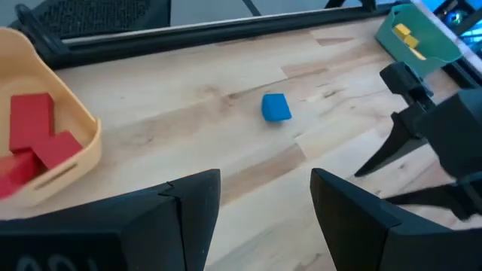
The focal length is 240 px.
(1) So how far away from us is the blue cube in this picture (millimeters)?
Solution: About 330 mm.
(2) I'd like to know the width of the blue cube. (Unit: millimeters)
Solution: About 38 mm.
